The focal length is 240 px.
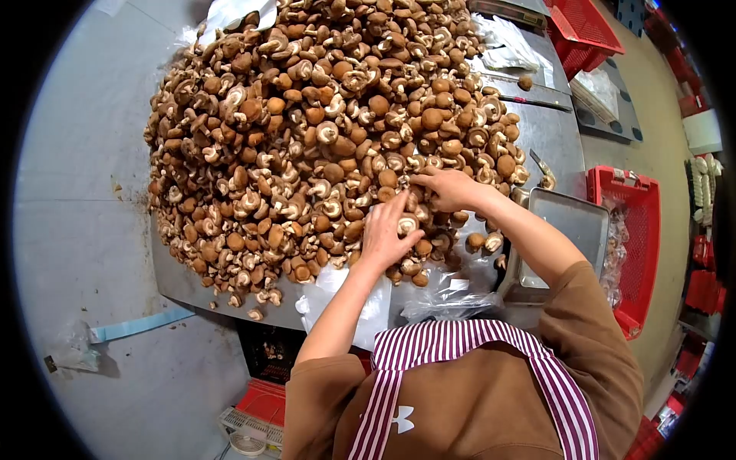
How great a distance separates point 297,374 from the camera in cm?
31.8

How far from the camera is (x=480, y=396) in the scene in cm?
19.2

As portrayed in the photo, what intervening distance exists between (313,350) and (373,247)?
22.1 centimetres

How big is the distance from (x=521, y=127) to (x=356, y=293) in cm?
64.6

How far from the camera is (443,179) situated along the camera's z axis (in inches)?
16.89

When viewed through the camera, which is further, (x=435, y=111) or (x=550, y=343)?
(x=435, y=111)

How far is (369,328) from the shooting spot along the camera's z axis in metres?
0.575

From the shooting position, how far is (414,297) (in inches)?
24.21

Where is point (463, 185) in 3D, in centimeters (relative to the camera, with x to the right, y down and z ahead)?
(16.4, -7.9, 40.3)

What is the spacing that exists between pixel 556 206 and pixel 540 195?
0.179 feet

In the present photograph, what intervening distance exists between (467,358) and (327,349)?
0.731 ft

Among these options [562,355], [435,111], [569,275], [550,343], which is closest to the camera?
[562,355]

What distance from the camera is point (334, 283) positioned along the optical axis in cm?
60.4

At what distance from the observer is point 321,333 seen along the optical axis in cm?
37.3

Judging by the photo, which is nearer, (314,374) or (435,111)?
(314,374)

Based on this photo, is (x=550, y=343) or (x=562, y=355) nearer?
(x=562, y=355)

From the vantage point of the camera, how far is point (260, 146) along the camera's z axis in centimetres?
48.6

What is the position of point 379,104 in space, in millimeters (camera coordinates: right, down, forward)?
(15, -301, 510)

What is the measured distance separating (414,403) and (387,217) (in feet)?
1.108

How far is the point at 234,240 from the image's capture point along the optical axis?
0.549m

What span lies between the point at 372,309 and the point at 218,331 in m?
1.301

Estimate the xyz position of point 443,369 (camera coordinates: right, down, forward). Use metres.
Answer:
(0.090, 0.181, 0.256)

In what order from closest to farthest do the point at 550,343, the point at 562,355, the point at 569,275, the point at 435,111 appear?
the point at 562,355, the point at 550,343, the point at 569,275, the point at 435,111
